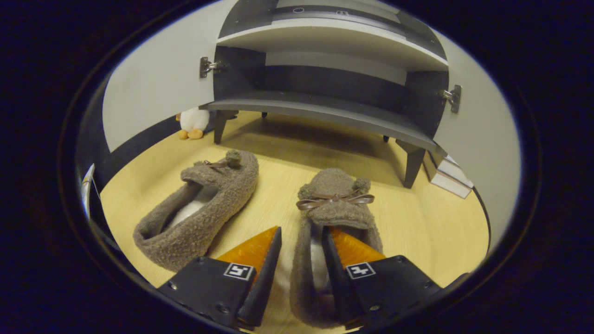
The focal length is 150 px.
Which sits in front relative to the camera, the spot at pixel (263, 86) or the spot at pixel (271, 240)?
It looks like the spot at pixel (271, 240) is nearer.
Tell me how far into the scene the spot at pixel (260, 266) sits, measured from the camera. (Unit: cm)
The spot at pixel (260, 266) sits about 7.4 cm away.
What distance is the spot at pixel (216, 224) from the camera at, in cm?
Somewhere near 12.9 cm.
